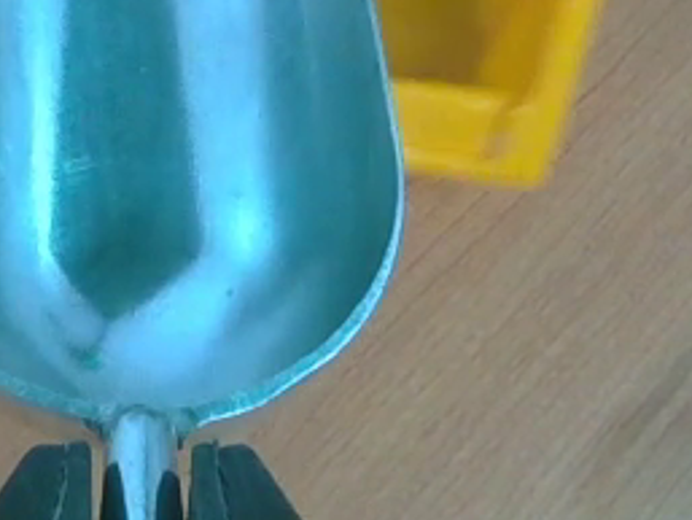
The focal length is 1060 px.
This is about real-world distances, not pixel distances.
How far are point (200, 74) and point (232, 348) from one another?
0.125 ft

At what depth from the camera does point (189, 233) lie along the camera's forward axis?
138 millimetres

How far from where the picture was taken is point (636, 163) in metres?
0.36

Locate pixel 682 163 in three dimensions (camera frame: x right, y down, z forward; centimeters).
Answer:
(10.5, -3.2, 36.0)

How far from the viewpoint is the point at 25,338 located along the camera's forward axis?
0.406ft

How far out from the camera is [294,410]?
320mm

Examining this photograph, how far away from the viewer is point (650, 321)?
344 millimetres

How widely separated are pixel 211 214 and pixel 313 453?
0.619ft

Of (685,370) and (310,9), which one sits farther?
(685,370)

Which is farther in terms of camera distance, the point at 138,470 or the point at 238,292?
the point at 238,292

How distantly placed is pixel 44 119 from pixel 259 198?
3.0 centimetres

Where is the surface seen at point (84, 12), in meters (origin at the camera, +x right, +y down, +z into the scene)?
(-0.036, -0.034, 0.140)

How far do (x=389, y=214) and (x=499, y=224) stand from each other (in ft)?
0.72

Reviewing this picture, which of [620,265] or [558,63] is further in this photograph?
[620,265]

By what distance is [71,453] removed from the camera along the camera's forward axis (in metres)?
0.09

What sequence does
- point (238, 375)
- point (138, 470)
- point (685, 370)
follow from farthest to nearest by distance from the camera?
1. point (685, 370)
2. point (238, 375)
3. point (138, 470)

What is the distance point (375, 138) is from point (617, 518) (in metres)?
0.22

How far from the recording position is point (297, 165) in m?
0.14

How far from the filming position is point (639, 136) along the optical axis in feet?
1.18

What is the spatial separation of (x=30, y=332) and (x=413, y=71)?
249mm

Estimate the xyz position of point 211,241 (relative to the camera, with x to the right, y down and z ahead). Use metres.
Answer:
(-0.018, -0.002, 0.138)

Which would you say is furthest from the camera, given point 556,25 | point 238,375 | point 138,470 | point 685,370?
point 685,370

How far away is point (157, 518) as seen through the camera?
8.5 centimetres
